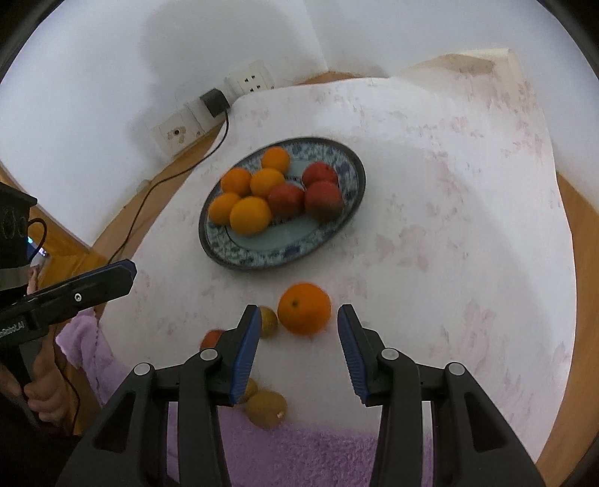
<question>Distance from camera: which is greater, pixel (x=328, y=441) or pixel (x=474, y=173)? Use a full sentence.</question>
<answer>Between pixel (x=328, y=441) and pixel (x=474, y=173), the object deeper in the scene is pixel (x=474, y=173).</answer>
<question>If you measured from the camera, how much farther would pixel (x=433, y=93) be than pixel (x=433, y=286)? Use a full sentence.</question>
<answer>From the viewpoint, pixel (x=433, y=93) is farther than pixel (x=433, y=286) by approximately 10.5 cm.</answer>
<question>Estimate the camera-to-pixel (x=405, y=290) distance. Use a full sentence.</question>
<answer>In this image, the depth of pixel (x=405, y=290) is roughly 14.9 cm.</answer>
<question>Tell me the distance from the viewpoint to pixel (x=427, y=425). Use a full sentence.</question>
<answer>Along the camera's viewing axis, pixel (x=427, y=425) is 9.5 cm out.</answer>
